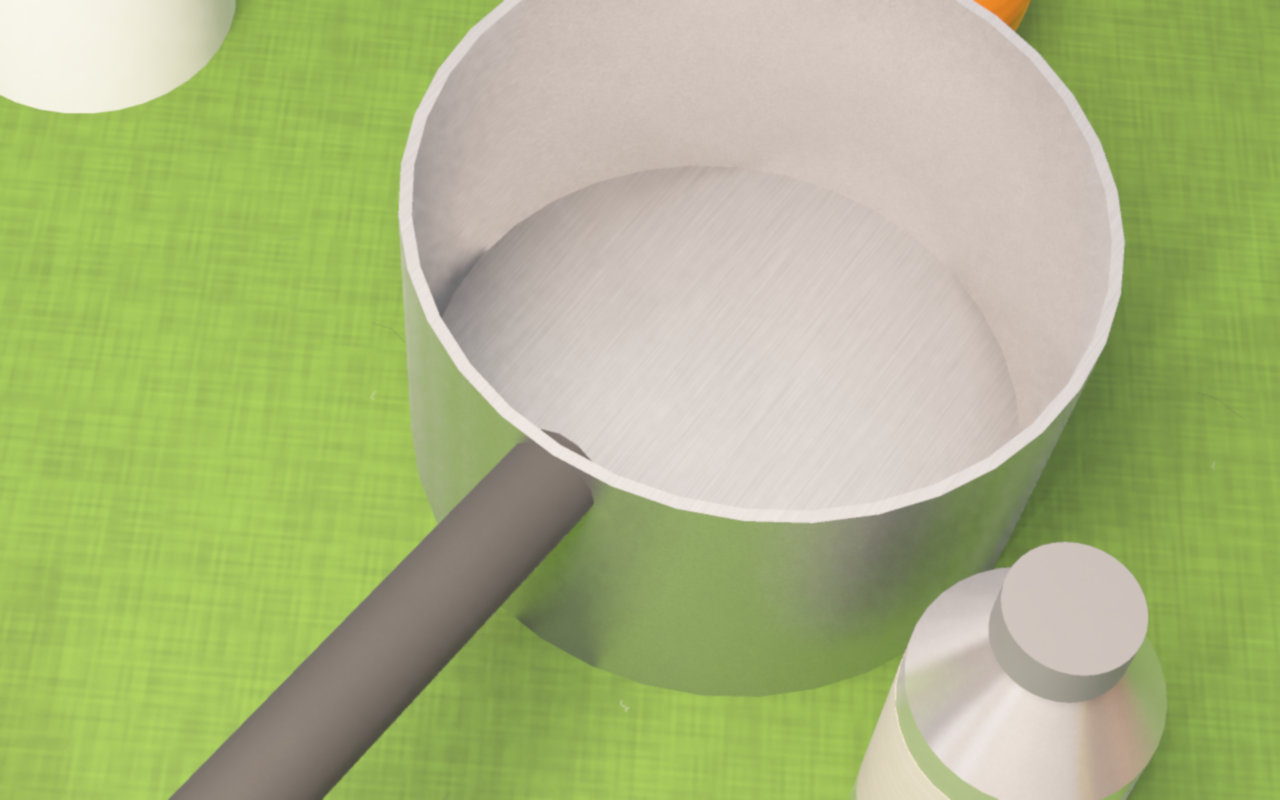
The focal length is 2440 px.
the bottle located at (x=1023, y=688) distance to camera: 0.50 m
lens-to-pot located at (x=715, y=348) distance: 0.66 m
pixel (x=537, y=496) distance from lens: 0.52 m
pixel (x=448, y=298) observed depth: 0.66 m
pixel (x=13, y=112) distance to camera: 0.69 m
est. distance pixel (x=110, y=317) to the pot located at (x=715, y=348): 0.16 m
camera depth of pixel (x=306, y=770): 0.47 m
